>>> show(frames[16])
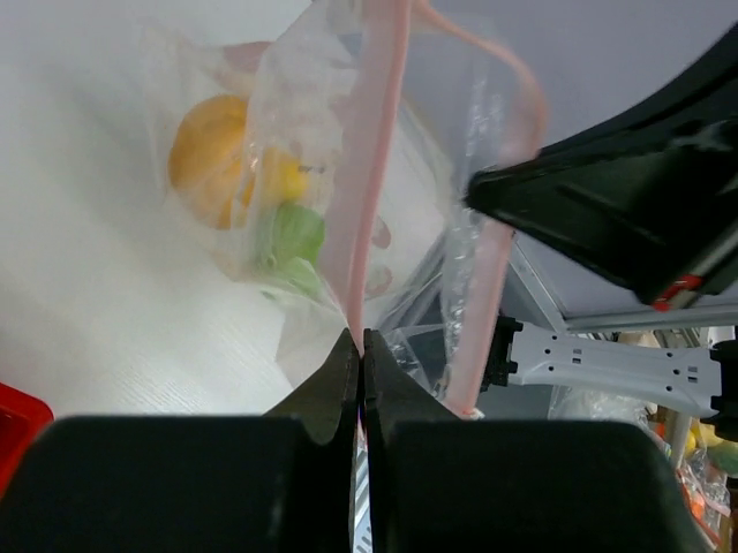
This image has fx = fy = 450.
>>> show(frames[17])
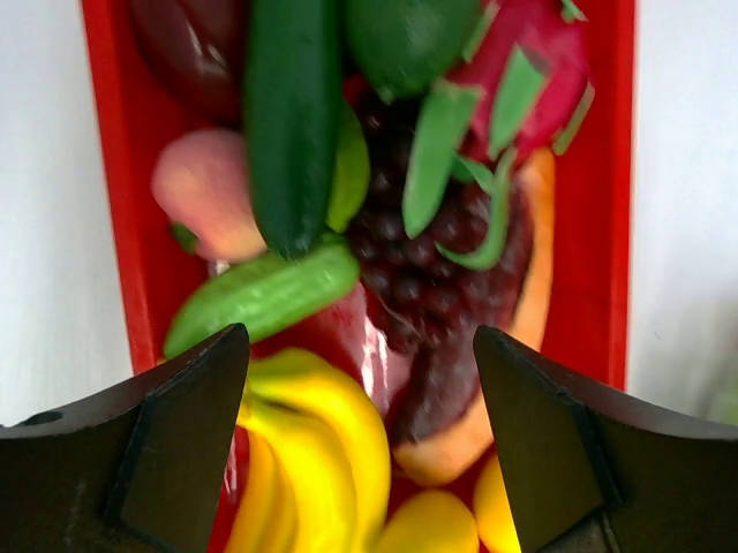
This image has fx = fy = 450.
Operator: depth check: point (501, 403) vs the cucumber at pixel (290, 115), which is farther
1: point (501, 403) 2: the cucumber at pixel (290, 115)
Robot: 2: the cucumber at pixel (290, 115)
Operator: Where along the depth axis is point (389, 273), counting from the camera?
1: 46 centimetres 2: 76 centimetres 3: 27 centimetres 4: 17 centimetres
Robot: 3: 27 centimetres
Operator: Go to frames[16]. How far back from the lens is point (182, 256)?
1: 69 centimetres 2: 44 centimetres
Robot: 2: 44 centimetres
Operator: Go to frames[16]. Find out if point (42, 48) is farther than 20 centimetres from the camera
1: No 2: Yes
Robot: 2: Yes
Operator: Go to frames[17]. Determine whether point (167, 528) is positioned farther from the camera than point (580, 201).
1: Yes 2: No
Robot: 2: No
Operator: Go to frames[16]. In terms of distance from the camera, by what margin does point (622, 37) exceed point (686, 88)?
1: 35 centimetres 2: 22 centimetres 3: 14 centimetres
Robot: 1: 35 centimetres
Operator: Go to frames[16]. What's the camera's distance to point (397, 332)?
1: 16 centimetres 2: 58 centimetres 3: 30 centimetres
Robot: 2: 58 centimetres
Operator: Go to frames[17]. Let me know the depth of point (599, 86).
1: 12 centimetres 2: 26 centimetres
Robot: 2: 26 centimetres
